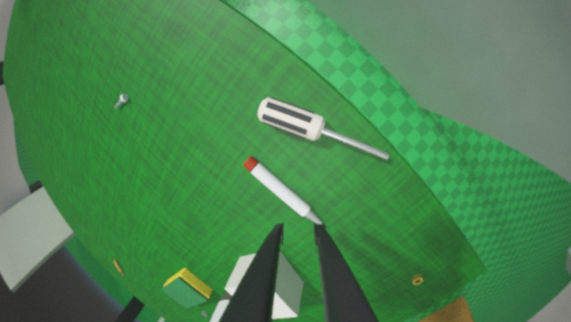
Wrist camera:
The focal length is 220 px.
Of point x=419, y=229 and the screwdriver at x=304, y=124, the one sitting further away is point x=419, y=229.
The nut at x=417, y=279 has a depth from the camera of 205mm.
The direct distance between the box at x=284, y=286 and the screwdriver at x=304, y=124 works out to 165mm.
